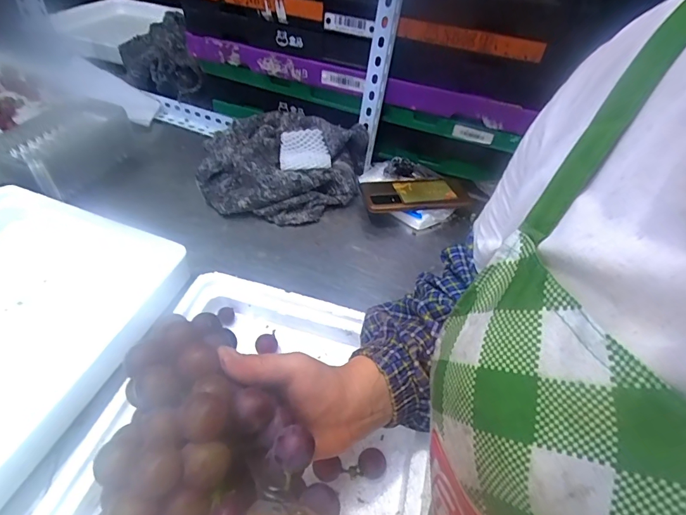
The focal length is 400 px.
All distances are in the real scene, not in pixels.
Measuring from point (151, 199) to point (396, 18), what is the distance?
448 millimetres

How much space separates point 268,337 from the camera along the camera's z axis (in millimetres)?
438

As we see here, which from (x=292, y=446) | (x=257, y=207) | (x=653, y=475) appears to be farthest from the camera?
(x=257, y=207)

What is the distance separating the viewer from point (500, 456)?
0.19 meters

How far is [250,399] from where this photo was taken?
0.24 meters

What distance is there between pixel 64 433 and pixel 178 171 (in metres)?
0.46

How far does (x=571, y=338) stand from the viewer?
0.17 meters

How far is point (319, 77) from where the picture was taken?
63.2cm

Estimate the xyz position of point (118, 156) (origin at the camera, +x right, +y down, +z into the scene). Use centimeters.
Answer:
(-39.6, -17.7, 68.4)

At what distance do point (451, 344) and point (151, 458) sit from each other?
0.18 meters

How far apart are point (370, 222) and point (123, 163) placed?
444 millimetres

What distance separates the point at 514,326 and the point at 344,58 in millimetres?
522

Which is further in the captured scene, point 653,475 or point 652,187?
point 652,187

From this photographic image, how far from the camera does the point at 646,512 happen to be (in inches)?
5.40

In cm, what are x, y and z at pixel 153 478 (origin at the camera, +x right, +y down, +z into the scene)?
(-9.5, 11.0, 19.5)

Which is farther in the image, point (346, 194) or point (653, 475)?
point (346, 194)

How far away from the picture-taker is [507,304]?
209 mm

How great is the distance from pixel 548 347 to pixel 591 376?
0.02 meters

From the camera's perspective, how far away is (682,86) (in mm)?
180

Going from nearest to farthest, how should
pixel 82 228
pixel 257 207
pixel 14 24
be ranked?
pixel 82 228, pixel 257 207, pixel 14 24

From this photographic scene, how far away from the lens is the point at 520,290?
0.673ft

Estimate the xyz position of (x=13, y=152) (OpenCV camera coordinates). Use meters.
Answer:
(-0.499, -0.159, 0.579)

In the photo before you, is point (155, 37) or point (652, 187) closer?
point (652, 187)
